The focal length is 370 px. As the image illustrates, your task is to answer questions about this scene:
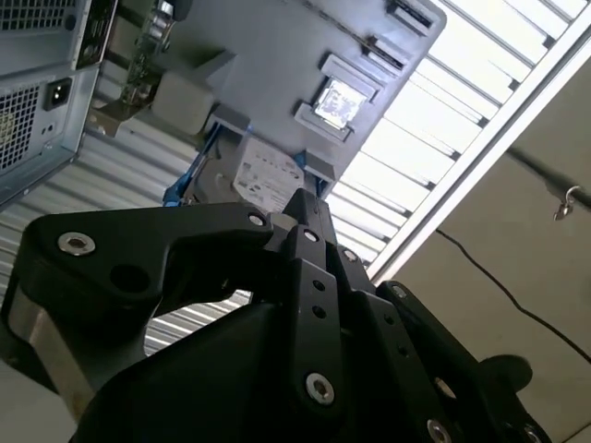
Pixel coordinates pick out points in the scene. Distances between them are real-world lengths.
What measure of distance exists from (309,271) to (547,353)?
2121 mm

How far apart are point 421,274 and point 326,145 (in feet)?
4.05

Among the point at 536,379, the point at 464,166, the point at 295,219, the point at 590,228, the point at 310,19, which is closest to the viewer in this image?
the point at 295,219

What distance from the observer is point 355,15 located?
295 millimetres

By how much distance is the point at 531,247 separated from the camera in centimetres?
138.9

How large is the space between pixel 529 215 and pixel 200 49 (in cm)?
137.0

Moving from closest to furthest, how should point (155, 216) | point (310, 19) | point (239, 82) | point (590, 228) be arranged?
point (155, 216) → point (310, 19) → point (239, 82) → point (590, 228)

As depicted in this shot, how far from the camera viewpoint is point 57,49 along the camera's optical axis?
0.24 metres

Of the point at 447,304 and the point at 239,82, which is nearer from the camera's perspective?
the point at 239,82

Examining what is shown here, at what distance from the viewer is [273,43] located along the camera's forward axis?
307 millimetres

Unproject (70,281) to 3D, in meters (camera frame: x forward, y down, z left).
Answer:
(0.064, 0.011, 0.039)

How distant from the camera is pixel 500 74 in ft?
1.07

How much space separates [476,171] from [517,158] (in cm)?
28.2

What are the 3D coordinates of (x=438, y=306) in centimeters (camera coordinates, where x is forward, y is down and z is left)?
(155.2, 36.7, -61.1)

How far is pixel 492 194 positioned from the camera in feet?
4.15

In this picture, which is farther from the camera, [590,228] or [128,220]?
[590,228]

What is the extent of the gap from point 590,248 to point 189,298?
1.74m

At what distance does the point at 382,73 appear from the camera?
317 millimetres

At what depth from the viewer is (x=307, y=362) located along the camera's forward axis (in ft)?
0.22

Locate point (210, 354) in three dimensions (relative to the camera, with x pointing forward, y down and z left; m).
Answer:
(0.068, 0.025, 0.016)

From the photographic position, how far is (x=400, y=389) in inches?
2.71

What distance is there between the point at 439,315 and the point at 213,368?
1688 millimetres

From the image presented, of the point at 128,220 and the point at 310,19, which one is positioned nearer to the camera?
the point at 128,220
